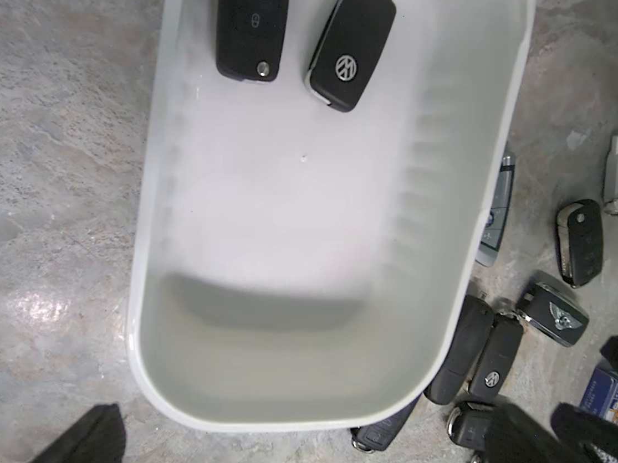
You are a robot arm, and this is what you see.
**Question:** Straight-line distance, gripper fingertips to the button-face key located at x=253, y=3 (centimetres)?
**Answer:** 17.1

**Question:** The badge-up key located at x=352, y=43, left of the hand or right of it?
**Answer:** right

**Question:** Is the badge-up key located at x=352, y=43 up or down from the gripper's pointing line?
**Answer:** up

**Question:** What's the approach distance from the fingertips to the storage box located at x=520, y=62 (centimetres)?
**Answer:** 12.7

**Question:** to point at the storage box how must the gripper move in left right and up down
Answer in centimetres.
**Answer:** 10.5 to the right and 6.6 up

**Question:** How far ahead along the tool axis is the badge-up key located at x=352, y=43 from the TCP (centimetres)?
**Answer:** 15.6

